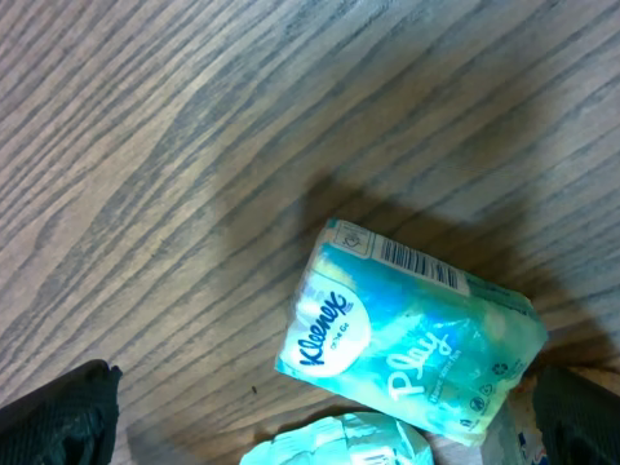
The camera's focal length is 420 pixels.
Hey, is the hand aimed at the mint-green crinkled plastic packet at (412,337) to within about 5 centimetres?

Yes

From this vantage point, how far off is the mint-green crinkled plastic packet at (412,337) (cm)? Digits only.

12.7

